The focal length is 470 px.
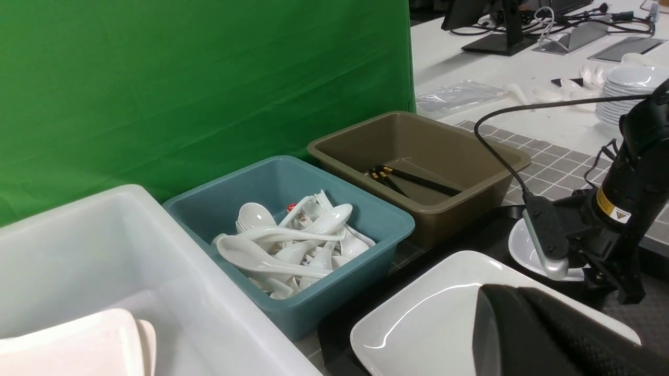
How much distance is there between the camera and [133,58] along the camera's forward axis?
0.597 m

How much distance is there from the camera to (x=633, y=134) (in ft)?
1.470

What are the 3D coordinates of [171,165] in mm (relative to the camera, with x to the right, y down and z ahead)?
(-237, -41, 682)

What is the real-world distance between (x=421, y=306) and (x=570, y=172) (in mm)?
454

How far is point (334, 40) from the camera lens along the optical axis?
2.595ft

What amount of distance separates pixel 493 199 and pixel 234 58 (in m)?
0.440

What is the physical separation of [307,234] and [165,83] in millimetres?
278

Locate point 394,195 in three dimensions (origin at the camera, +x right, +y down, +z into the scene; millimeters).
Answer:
(83, 2, 664)

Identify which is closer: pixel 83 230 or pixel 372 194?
pixel 83 230

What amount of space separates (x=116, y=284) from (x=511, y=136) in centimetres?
79.6

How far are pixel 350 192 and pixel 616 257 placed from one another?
0.336 metres

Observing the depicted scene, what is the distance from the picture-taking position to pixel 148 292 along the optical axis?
2.141 feet

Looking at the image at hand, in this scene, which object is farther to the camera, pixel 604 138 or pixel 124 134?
pixel 604 138

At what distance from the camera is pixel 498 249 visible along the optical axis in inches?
26.59

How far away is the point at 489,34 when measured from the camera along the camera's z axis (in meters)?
1.691

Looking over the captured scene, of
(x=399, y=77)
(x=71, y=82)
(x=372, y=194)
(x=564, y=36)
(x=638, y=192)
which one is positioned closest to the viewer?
(x=638, y=192)

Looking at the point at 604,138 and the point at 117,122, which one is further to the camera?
the point at 604,138

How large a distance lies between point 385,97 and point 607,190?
0.507 m

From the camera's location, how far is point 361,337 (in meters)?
0.528

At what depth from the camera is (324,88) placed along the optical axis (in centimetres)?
81.6

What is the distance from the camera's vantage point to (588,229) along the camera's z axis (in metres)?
0.517

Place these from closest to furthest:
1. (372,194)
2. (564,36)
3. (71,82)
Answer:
(71,82) → (372,194) → (564,36)

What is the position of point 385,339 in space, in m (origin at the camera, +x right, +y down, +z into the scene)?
(0.056, 0.164, 0.532)
